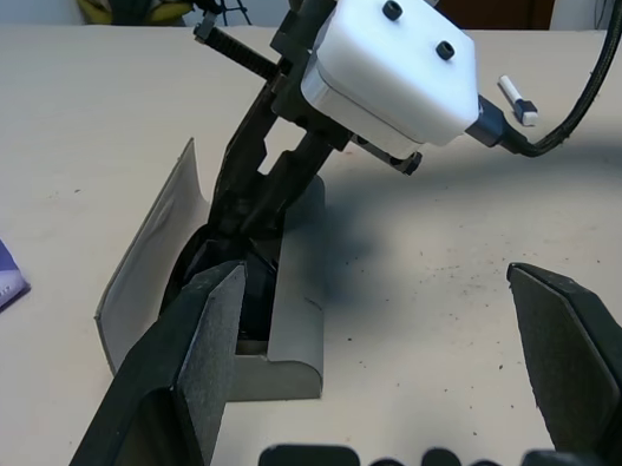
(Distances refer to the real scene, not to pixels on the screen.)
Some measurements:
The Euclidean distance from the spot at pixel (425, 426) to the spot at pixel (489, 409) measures 2.7 centimetres.
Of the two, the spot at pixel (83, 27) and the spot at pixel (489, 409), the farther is the spot at pixel (83, 27).
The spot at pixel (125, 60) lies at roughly 67.2 centimetres from the camera.
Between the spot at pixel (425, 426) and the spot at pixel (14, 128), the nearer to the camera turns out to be the spot at pixel (425, 426).
